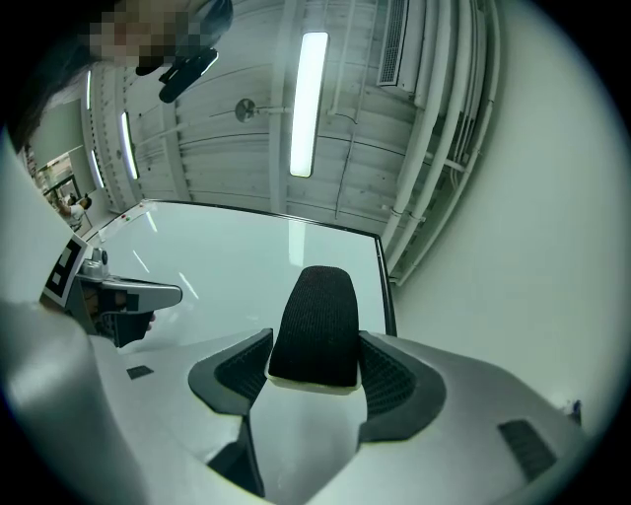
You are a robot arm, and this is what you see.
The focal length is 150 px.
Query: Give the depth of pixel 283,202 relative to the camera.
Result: 1578 mm
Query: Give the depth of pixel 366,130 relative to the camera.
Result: 1063 mm
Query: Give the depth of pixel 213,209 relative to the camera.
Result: 462 mm
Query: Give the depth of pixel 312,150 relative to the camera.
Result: 1003 mm
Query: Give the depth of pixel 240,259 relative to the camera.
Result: 310 mm
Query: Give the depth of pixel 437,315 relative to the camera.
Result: 1002 mm
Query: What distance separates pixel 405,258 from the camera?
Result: 1793 mm
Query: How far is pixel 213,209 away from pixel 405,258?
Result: 2042 mm
